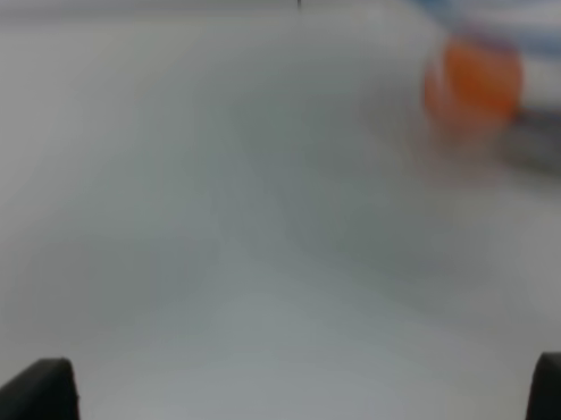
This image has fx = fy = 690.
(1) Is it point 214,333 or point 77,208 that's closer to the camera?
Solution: Point 214,333.
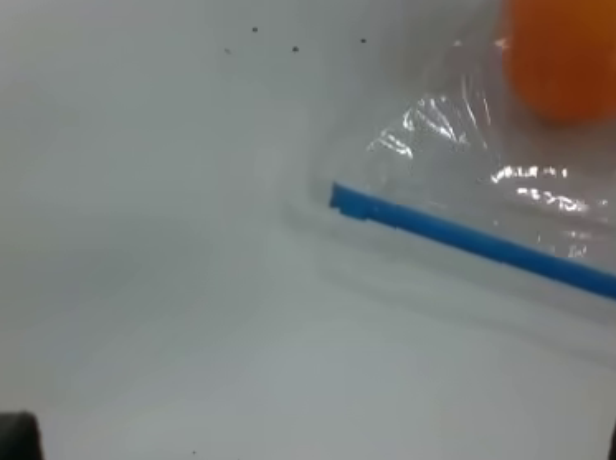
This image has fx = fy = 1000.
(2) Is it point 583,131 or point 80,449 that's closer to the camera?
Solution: Point 80,449.
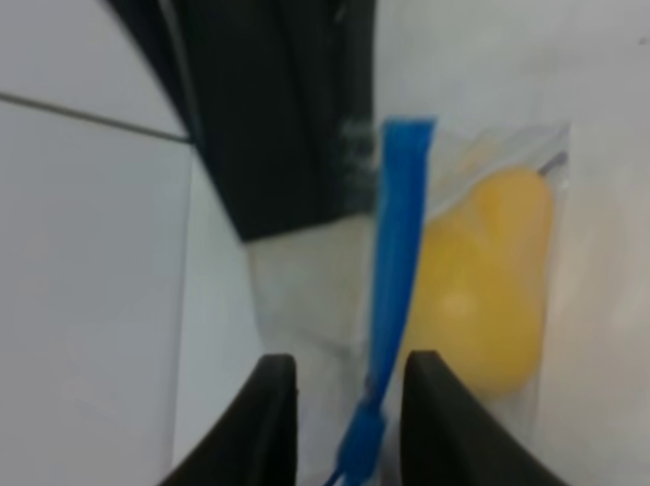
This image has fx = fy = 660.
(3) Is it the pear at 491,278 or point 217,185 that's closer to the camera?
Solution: Point 217,185.
